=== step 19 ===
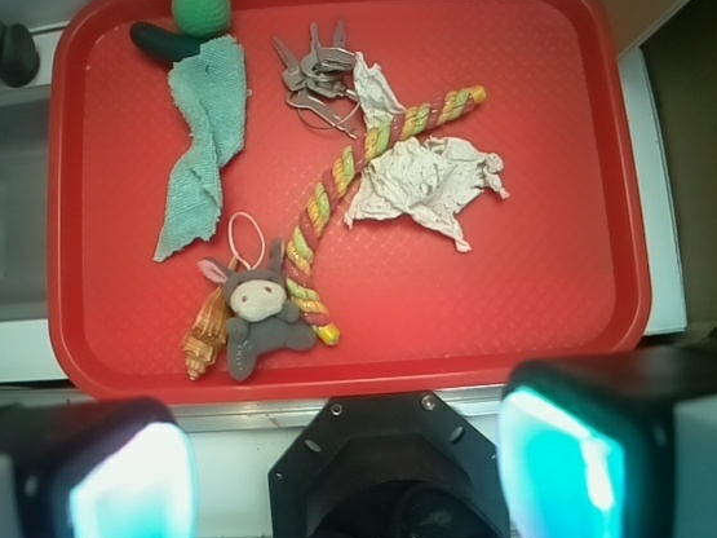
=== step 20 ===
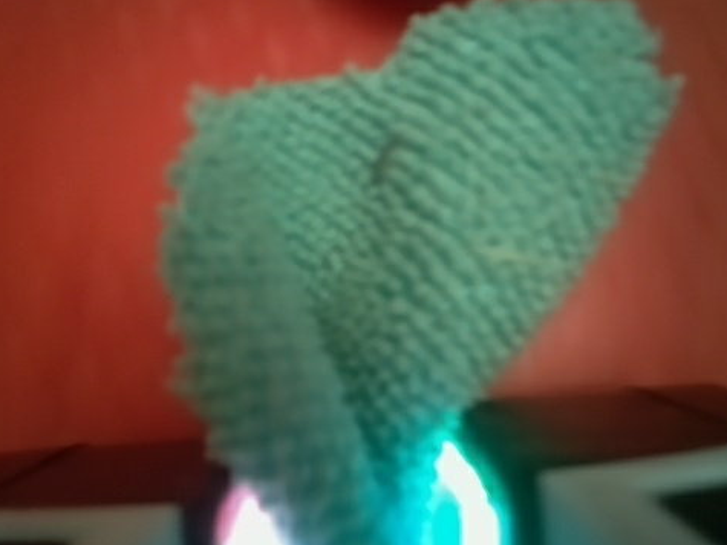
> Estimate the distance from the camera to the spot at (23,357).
around 2.8 inches
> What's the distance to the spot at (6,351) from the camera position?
around 2.8 inches
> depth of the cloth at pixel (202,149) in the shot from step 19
around 11.1 inches
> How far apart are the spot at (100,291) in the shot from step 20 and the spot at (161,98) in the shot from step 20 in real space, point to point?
around 1.2 inches
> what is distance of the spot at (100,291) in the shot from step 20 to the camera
around 2.8 inches
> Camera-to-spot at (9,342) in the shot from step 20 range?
around 2.8 inches
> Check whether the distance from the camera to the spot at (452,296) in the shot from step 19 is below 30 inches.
yep
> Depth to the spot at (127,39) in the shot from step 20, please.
around 2.9 inches
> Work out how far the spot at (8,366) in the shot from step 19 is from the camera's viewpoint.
around 11.4 inches
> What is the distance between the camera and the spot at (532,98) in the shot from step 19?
around 12.1 inches
